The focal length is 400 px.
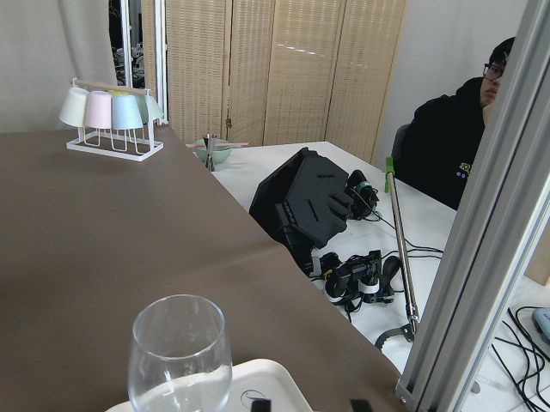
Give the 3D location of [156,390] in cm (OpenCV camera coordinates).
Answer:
(-8.1, 12.6, 27.0)

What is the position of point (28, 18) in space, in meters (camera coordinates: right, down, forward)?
(-0.969, -0.731, 1.547)

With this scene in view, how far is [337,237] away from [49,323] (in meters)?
0.654

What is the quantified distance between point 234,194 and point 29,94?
1115 millimetres

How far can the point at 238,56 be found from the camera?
71.22 inches

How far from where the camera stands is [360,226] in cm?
105.9

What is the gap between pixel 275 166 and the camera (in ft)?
4.566

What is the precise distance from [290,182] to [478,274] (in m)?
0.591

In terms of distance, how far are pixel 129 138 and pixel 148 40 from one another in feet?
2.580

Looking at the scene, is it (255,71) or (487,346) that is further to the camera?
(255,71)

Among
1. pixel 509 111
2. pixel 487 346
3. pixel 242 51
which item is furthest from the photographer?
pixel 242 51

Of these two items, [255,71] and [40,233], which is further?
[255,71]

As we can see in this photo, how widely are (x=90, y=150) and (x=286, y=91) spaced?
1.332m

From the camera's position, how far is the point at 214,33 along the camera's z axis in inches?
67.05

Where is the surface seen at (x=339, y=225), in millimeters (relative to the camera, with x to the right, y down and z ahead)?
(139, 45, 869)

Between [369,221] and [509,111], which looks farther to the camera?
[369,221]

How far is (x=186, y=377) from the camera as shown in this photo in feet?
0.871

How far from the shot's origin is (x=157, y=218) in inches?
31.63

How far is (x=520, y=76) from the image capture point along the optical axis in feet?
0.985

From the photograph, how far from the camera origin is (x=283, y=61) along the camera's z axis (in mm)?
2107

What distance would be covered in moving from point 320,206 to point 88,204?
48.7 cm

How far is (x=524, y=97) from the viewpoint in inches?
11.84

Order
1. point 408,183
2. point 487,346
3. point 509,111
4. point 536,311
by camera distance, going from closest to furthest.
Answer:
point 509,111 < point 487,346 < point 536,311 < point 408,183
